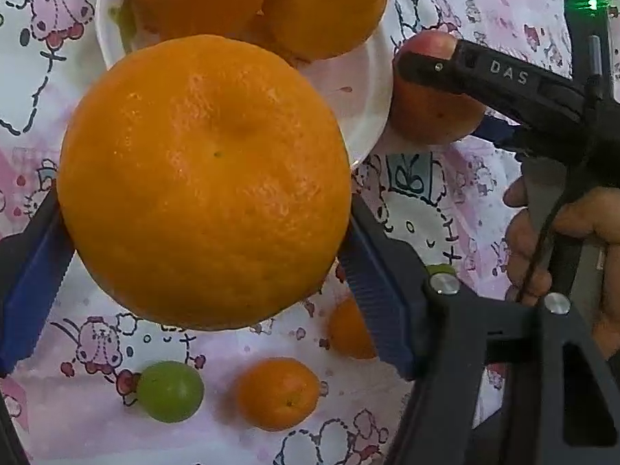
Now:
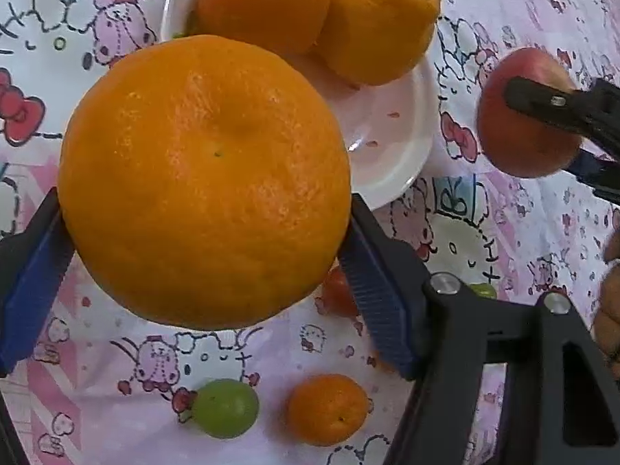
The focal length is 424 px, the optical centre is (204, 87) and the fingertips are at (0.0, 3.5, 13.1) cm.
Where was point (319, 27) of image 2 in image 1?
out of view
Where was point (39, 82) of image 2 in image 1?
out of view
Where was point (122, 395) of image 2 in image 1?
[66, 377]
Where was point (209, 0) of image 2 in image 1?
out of view
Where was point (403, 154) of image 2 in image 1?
[355, 130]
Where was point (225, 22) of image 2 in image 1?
out of view
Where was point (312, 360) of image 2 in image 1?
[260, 343]
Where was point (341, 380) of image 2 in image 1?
[291, 363]
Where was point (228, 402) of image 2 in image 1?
[171, 385]
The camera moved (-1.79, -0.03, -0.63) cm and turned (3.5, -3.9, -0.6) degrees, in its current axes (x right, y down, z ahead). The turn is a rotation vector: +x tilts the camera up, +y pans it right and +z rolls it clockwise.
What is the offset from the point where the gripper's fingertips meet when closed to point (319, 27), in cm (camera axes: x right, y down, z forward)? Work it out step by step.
In image 1: out of view, so can't triangulate
Depth by eye ≈ 22.3 cm
Right of the camera ≈ 6.2 cm
Down from the camera ≈ -3.3 cm
From the fingertips = (right, down, depth) - fingertips = (6.2, -3.3, 22.3) - (0.0, 3.5, 13.1) = (6.2, -6.8, 9.2) cm
Would closing now pinch that exact spot? no
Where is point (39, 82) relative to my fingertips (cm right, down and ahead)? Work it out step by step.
In image 1: out of view, so can't triangulate
Depth by eye ≈ 22.0 cm
Right of the camera ≈ -9.1 cm
Down from the camera ≈ -0.2 cm
From the fingertips = (right, down, depth) - fingertips = (-9.1, -0.2, 22.0) - (0.0, 3.5, 13.1) = (-9.1, -3.7, 8.9) cm
Would closing now pinch that exact spot? no
